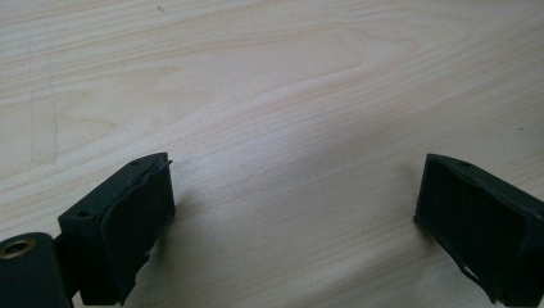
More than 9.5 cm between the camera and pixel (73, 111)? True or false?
True

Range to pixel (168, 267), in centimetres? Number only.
9.4

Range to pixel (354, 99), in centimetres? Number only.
12.4

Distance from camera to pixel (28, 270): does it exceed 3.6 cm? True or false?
True

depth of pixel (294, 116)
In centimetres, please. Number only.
12.0

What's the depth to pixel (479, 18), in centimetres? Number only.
14.8

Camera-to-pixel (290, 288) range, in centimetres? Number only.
9.1

